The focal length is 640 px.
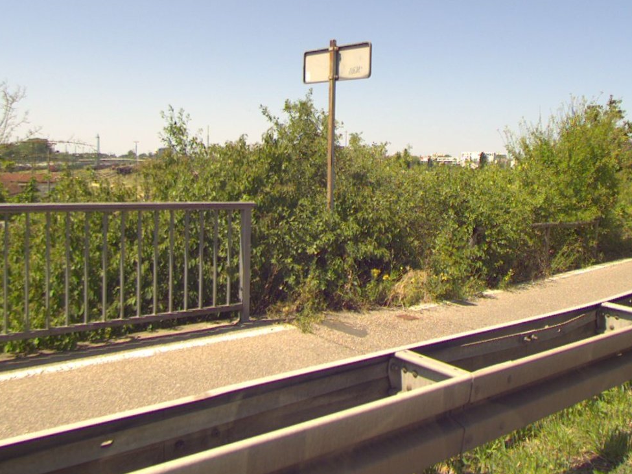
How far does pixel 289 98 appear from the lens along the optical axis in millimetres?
7417

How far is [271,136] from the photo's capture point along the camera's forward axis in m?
6.36

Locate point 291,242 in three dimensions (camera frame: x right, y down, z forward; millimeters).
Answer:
(-243, 54, 6323)

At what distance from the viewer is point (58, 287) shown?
184 inches

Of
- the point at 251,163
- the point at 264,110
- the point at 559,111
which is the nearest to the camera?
the point at 251,163

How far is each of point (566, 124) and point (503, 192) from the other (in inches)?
152

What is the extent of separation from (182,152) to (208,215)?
1.21 metres

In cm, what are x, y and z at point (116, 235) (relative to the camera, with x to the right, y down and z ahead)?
(-171, -2, 548)

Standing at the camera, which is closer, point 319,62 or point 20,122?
point 319,62

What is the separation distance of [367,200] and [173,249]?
9.40ft

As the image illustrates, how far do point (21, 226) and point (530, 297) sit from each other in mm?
5474

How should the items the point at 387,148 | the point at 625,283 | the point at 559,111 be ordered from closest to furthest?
1. the point at 625,283
2. the point at 387,148
3. the point at 559,111

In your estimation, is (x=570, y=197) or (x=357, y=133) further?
(x=570, y=197)

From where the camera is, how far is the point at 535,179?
10.2 meters

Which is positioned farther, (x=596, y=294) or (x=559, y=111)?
(x=559, y=111)

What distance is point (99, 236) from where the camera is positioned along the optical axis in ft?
16.2

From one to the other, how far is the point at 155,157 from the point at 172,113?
49cm

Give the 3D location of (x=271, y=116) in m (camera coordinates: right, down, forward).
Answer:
(-0.49, -1.32, 7.22)

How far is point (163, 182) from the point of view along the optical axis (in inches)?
239

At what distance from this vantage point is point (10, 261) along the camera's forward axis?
16.4ft

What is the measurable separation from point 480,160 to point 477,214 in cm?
153

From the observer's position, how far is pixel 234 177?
20.8 feet

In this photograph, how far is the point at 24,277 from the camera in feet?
15.5
